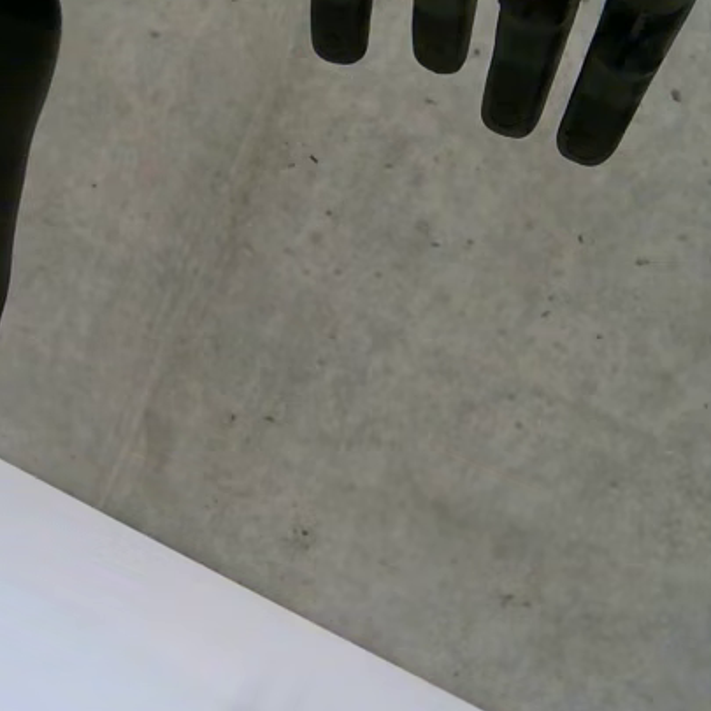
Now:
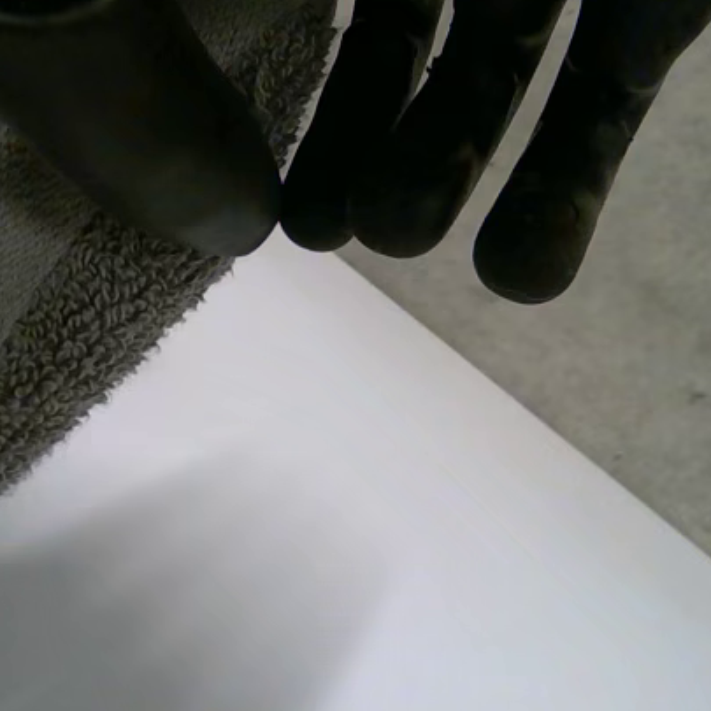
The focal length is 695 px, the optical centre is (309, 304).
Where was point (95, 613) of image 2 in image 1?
out of view
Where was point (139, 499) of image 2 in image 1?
out of view
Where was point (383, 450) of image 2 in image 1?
out of view
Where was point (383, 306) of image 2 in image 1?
[200, 585]
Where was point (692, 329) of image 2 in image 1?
[485, 537]
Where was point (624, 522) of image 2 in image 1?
out of view
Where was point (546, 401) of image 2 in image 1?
[379, 634]
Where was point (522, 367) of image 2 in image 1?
[348, 607]
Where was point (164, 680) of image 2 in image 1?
out of view
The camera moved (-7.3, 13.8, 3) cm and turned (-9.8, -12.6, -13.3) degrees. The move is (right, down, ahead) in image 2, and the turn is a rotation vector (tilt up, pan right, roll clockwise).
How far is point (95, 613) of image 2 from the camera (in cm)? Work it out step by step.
Same point in image 1: out of view, so can't triangulate
Depth by eye ≈ 21.5 cm
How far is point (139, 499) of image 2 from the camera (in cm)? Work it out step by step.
Same point in image 1: out of view, so can't triangulate
Depth by eye ≈ 26.6 cm
